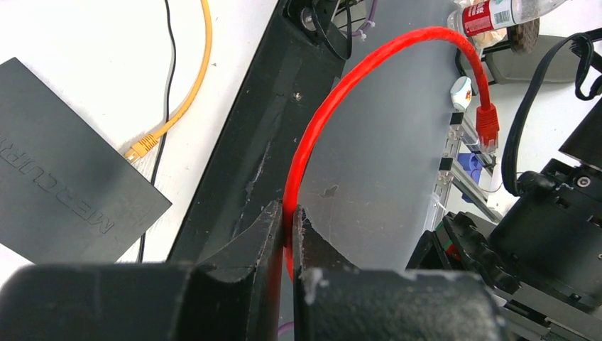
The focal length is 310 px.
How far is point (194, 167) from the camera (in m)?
0.330
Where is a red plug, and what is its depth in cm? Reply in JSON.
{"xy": [488, 124], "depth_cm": 21.3}
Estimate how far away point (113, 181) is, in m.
0.259
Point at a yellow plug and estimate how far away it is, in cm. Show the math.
Position in the image: (145, 145)
Endpoints: (127, 160), (153, 136)
Apparent span = √((153 - 127)² + (160 - 136)²) = 35 px
Actual span ≈ 3.1 cm
Distance = focal length × actual span / apparent span = 310 × 3.1 / 35 = 27.5 cm
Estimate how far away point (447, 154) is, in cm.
71.8
